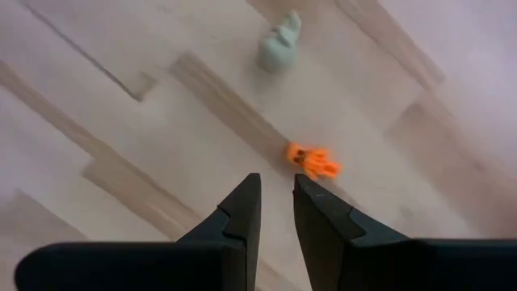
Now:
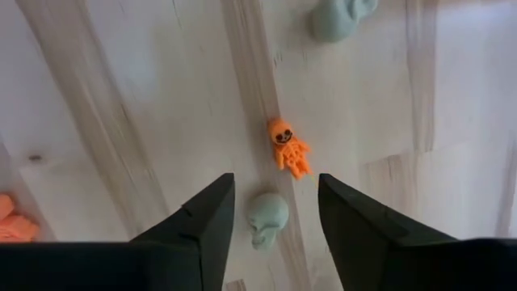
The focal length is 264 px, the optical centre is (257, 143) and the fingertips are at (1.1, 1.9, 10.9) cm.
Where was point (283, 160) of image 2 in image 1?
[312, 173]
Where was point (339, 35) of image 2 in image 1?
[288, 63]
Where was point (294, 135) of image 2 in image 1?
[308, 150]
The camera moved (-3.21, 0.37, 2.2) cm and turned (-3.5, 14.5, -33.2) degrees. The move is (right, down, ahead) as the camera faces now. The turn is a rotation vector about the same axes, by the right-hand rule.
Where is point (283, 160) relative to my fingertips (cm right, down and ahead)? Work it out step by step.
Match in image 1: (312, 173)
Lens distortion: small
Corrected for the turn = (312, 173) rotated by (3.5, -14.5, 33.2) degrees = (228, 163)
Parallax in x = 228 − 283 = -55 px
Pixels from centre = 228 − 257 = -29 px
Depth = (focal length × move right − pixels from centre × move ahead) / parallax = (264 × (-3.21) − (-29) × 2.2) / (-55) = (-847.44 − (-63.8)) / (-55) = -783.64 / (-55) = 14.2 cm
Right of the camera = (x − centre x) × depth / focal length = (283 − 257) × 14.2 / 264 = 1.4 cm
Down from the camera = (y − centre y) × depth / focal length = (160 − 143) × 14.2 / 264 = 0.9 cm
From the fingertips = (right, down, depth) − fingertips = (1.4, 0.9, 14.2) − (1.1, 1.9, 10.9) = (0.3, -1.0, 3.3) cm
Between the fingers? no
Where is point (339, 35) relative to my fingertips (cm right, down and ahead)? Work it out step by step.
Match in image 1: (288, 63)
Lens distortion: small
Corrected for the turn = (288, 63) rotated by (3.5, -14.5, 33.2) degrees = (268, 59)
Parallax in x = 268 − 339 = -71 px
Pixels from centre = 268 − 257 = 11 px
Depth = (focal length × move right − pixels from centre × move ahead) / parallax = (264 × (-3.21) − 11 × 2.2) / (-71) = (-847.44 − 24.2) / (-71) = -871.64 / (-71) = 12.3 cm
Right of the camera = (x − centre x) × depth / focal length = (339 − 257) × 12.3 / 264 = 3.8 cm
Down from the camera = (y − centre y) × depth / focal length = (35 − 143) × 12.3 / 264 = -5.0 cm
From the fingertips = (right, down, depth) − fingertips = (3.8, -5.0, 12.3) − (1.1, 1.9, 10.9) = (2.7, -6.9, 1.4) cm
Between the fingers? no
